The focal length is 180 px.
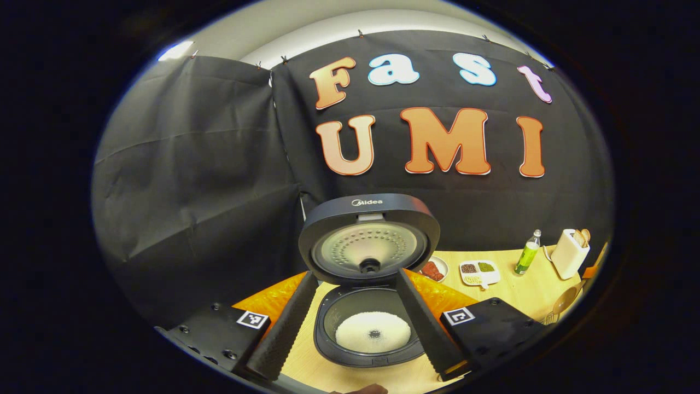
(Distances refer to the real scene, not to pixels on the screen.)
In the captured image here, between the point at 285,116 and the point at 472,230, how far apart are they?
4.102ft

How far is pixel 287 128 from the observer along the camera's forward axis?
971 millimetres

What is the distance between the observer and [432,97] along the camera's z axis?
0.528m

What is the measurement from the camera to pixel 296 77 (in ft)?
2.668

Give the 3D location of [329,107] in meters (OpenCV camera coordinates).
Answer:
(-0.112, -0.537, 0.793)

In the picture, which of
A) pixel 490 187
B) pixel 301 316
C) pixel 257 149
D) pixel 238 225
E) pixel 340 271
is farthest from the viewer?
pixel 257 149

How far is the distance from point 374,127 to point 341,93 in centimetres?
28.7

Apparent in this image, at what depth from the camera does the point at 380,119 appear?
2.227ft

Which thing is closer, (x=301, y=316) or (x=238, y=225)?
(x=301, y=316)

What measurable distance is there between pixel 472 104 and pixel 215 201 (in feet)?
3.669

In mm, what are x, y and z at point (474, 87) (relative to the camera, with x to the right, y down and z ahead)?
(493, -499, 419)

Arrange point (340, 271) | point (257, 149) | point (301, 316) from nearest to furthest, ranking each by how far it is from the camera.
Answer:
point (301, 316), point (340, 271), point (257, 149)

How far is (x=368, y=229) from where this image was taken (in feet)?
0.818

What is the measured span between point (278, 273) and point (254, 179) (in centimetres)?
60.6

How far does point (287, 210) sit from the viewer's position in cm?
97.4

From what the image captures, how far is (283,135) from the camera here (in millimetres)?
1002

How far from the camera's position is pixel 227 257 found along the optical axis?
0.574 m

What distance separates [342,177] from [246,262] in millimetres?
683

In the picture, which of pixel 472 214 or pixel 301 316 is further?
pixel 472 214

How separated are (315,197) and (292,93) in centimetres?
79.8

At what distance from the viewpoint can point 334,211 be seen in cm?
21.4

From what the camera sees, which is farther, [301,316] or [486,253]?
[486,253]

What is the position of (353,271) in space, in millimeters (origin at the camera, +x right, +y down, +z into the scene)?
(4, 171, 333)
